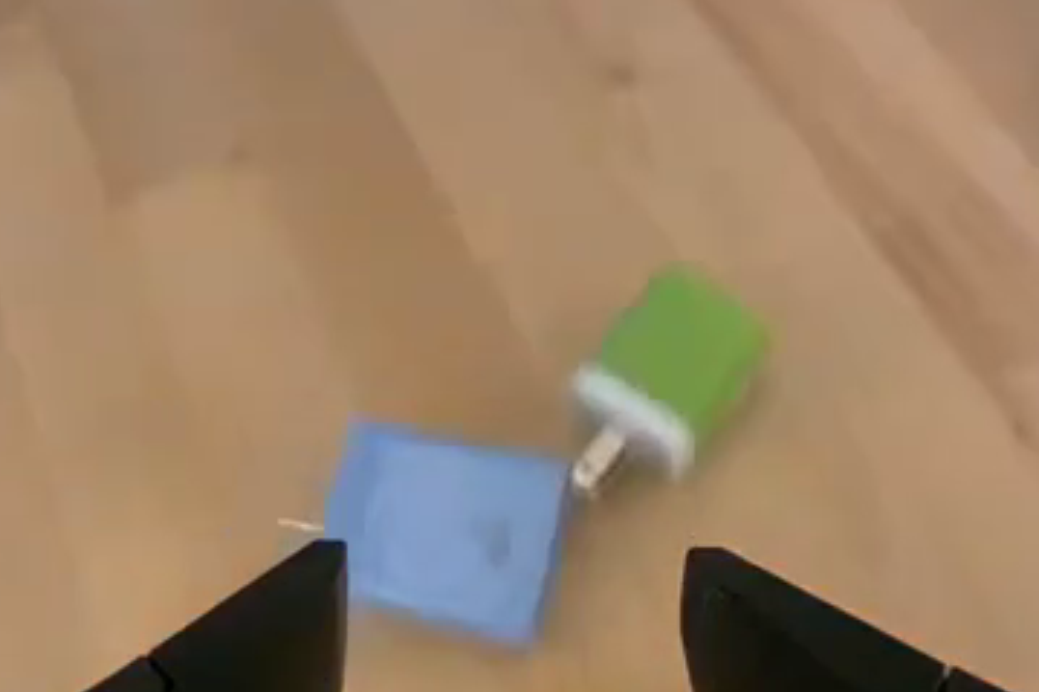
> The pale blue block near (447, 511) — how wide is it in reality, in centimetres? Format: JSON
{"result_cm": 5.6}
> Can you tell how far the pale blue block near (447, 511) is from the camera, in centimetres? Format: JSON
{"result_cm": 22.4}
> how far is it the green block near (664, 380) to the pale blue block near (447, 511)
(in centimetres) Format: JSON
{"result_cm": 5.9}
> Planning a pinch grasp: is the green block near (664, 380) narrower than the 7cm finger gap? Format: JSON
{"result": true}
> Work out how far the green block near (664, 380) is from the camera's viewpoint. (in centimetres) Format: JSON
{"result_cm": 21.6}
